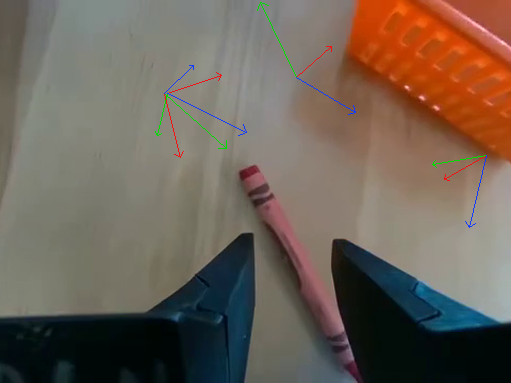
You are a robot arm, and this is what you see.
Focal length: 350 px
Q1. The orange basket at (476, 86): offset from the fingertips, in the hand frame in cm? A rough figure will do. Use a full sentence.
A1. To bring the fingertips to the orange basket at (476, 86), the gripper must move 6cm to the right, 5cm up and 2cm forward.

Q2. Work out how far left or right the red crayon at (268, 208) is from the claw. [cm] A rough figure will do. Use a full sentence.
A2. With respect to the gripper tips, the lateral displacement of the red crayon at (268, 208) is 1cm to the left.

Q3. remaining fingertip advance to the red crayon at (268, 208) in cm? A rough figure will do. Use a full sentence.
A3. The forward offset of the red crayon at (268, 208) from the gripper's fingertips along the tool axis is 3cm.

